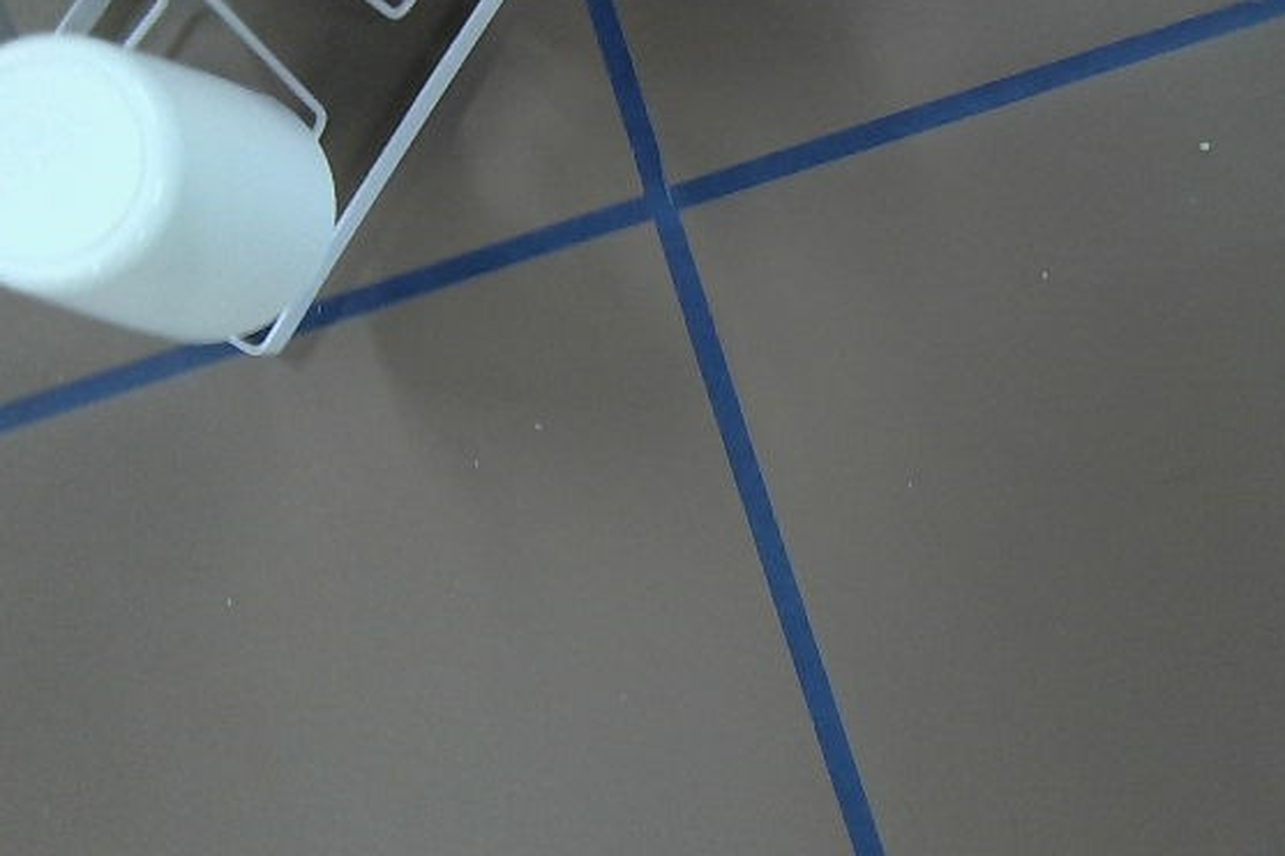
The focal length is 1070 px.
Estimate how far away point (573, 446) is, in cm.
39.1
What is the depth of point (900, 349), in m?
0.392
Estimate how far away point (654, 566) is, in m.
0.386
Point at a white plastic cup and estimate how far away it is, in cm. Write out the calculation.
Position in the image: (158, 199)
Edges: (107, 319), (180, 68)
Span in pixels = √((180 − 107)² + (319 − 68)²) = 261 px
Physical span ≈ 6.2 cm
Depth = focal length × physical span ÷ span in pixels = 1070 × 6.2 ÷ 261 = 25.4 cm
